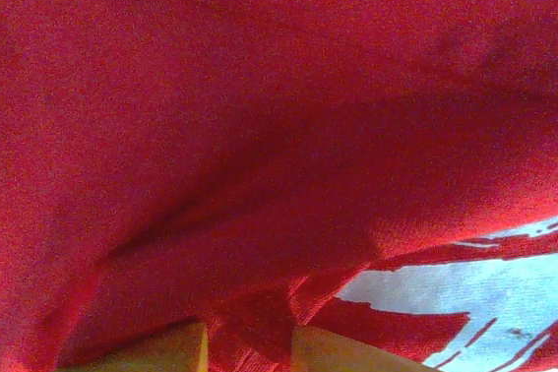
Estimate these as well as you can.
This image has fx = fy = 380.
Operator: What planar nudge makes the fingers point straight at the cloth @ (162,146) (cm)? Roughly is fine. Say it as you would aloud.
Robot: left two centimetres, up five centimetres
